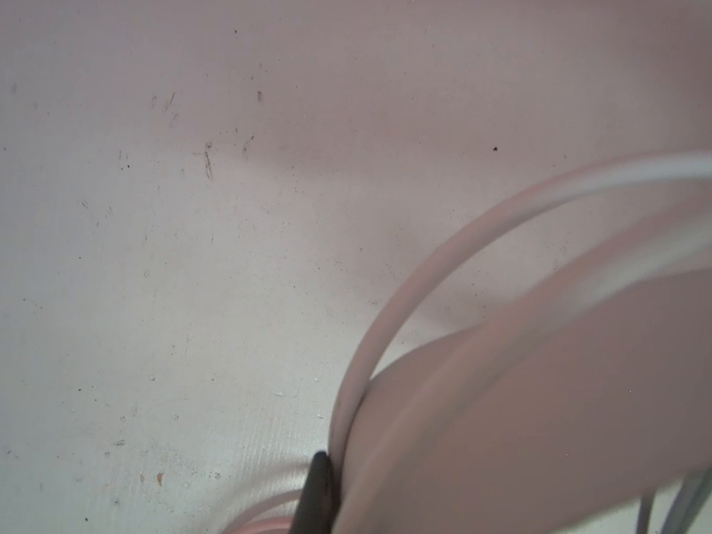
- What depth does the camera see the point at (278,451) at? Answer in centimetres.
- Roughly 23 centimetres from the viewpoint.
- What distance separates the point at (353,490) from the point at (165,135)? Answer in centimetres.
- roughly 23 centimetres
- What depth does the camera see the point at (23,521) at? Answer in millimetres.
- 226 millimetres or so.
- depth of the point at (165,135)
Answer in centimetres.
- It's about 22 centimetres away.
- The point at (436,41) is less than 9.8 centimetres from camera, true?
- No.
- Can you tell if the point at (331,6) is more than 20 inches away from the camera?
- No.
